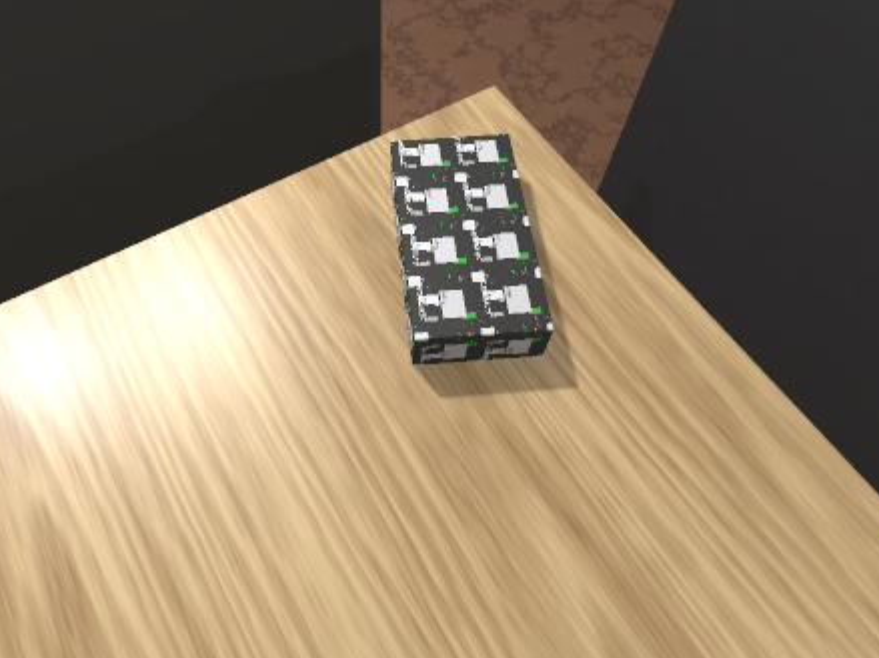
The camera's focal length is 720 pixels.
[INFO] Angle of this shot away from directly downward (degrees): 28
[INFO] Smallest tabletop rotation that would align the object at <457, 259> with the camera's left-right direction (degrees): 83
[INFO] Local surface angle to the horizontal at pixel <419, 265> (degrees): 0
